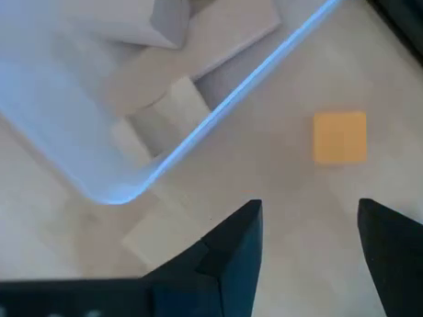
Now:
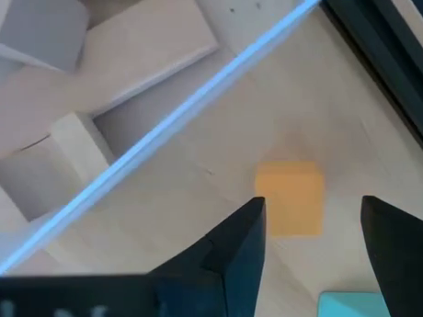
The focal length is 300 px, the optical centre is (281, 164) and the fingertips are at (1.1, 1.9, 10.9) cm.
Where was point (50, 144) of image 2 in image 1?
[166, 102]
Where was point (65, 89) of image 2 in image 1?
[175, 61]
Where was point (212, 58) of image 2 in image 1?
[277, 32]
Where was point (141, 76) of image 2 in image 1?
[227, 48]
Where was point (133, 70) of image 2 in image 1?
[222, 44]
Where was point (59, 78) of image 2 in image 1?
[171, 53]
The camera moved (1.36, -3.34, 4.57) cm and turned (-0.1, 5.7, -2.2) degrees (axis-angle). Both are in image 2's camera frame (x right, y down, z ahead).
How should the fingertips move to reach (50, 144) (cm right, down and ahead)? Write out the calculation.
In image 1: (166, 102)
Lens distortion: small
Corrected for the turn = (166, 102) rotated by (0.1, -5.7, 2.2) degrees = (133, 94)
Disparity in x = 133 - 50 = 83 px
Pixels from centre = 133 - 281 = -148 px
Depth = (focal length * move right - pixels from centre * move ahead) / disparity = (300 * 1.36 - (-148) * 4.57) / 83 = (408 - (-676.36)) / 83 = 1084.36 / 83 = 13.1 cm
Right of the camera ~ -10.3 cm
Down from the camera ~ -0.9 cm
From the fingertips = (right, down, depth) - fingertips = (-10.3, -0.9, 13.1) - (1.1, 1.9, 10.9) = (-11.4, -2.8, 2.2) cm
Between the fingers? no
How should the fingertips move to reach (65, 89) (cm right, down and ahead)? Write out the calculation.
In image 1: (175, 61)
Lens distortion: small
Corrected for the turn = (175, 61) rotated by (0.1, -5.7, 2.2) degrees = (144, 51)
Disparity in x = 144 - 65 = 79 px
Pixels from centre = 144 - 281 = -137 px
Depth = (focal length * move right - pixels from centre * move ahead) / disparity = (300 * 1.36 - (-137) * 4.57) / 79 = (408 - (-626.09)) / 79 = 1034.09 / 79 = 13.1 cm
Right of the camera = (x - centre x) * depth / focal length = (65 - 281) * 13.1 / 300 = -9.4 cm
Down from the camera = (y - centre y) * depth / focal length = (89 - 164) * 13.1 / 300 = -3.3 cm
From the fingertips = (right, down, depth) - fingertips = (-9.4, -3.3, 13.1) - (1.1, 1.9, 10.9) = (-10.5, -5.2, 2.2) cm
Between the fingers? no
